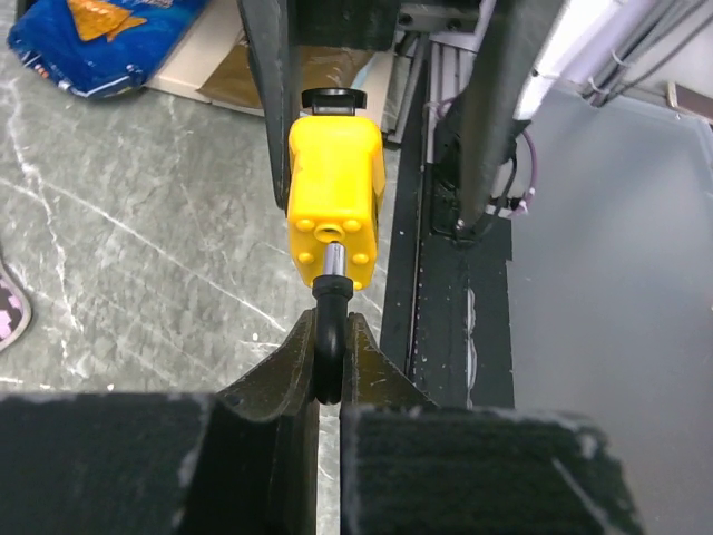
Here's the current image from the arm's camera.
Find the distance between the surface at (204, 96) and the camera. [inches] A rough figure will do. Format: JSON

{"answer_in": 23}

Find the depth of the surface at (381, 387). [inches] A rough figure will do. Format: JSON

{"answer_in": 3}

Measure how far the surface at (535, 379) and the surface at (469, 219) are from each other. [inches] A rough figure will do. Format: JSON

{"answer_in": 16}

Using depth, how far is the surface at (670, 292) from the surface at (704, 273)? [inches] A rough figure will do. Format: JSON

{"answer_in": 3}

How far is the surface at (670, 292) from me, looking through this camera? [inches] A rough figure will do. Format: JSON

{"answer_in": 23}

